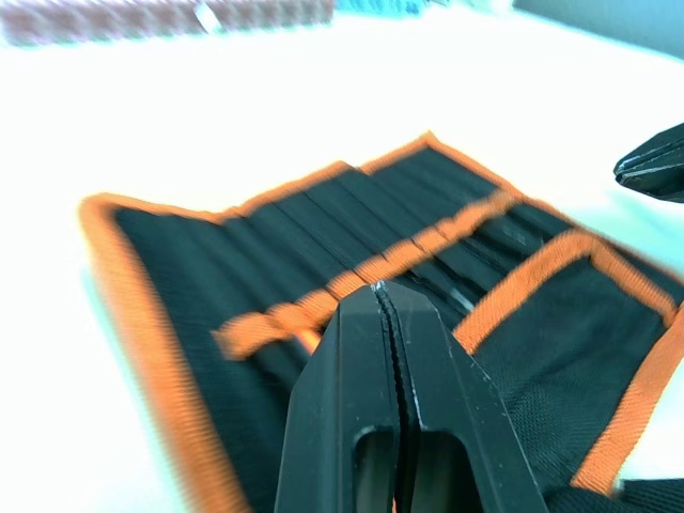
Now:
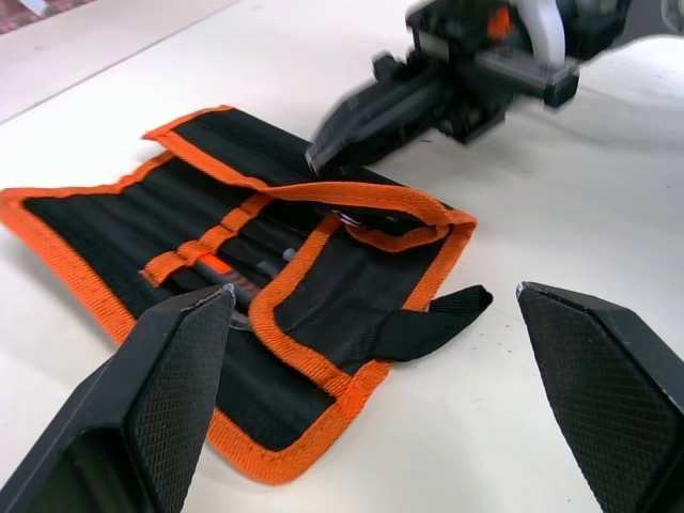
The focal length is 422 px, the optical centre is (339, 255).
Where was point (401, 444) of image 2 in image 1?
out of view
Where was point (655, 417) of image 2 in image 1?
on the gripper
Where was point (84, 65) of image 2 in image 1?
[227, 71]
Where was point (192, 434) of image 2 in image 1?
on the gripper
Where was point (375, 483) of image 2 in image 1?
out of view
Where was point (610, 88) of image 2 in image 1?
out of view
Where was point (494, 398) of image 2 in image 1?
out of view
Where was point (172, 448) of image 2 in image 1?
on the gripper
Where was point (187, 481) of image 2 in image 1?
on the gripper
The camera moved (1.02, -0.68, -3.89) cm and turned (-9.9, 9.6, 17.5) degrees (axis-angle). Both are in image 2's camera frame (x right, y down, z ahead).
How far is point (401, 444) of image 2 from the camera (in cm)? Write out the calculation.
In image 1: out of view, so can't triangulate
Estimated depth ≈ 13.6 cm
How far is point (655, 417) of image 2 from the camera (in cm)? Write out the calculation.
In image 1: it moves with the camera, so can't triangulate
Estimated depth ≈ 5.9 cm
